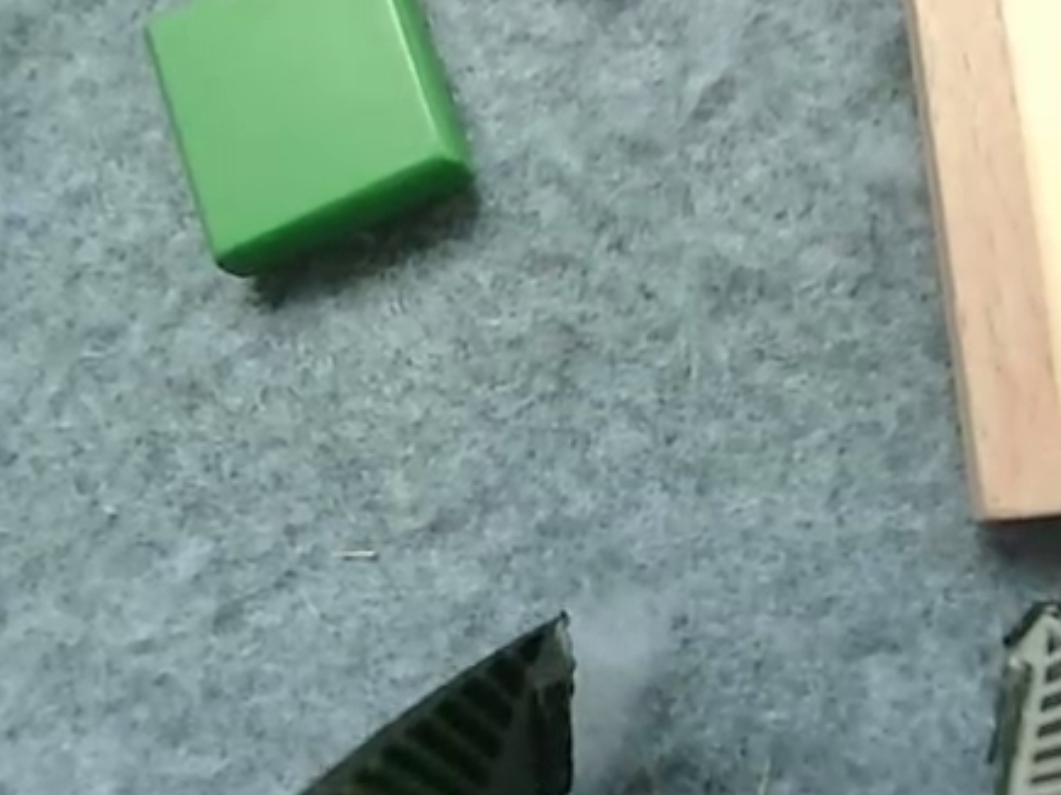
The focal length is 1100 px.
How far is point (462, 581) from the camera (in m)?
0.14
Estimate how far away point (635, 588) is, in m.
0.14
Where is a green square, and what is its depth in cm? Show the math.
Location: (303, 98)
Opposite edges: (181, 151), (436, 52)
Span in pixels = sqrt((436 - 181)^2 + (151 - 52)^2) = 274 px
Physical span: about 3.5 cm
Depth = focal length * physical span / span in pixels = 1100 * 3.5 / 274 = 14.1 cm
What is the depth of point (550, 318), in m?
0.14
